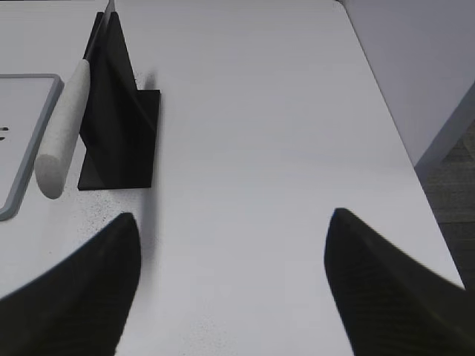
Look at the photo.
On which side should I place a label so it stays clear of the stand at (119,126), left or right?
right

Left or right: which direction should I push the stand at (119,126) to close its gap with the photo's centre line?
right

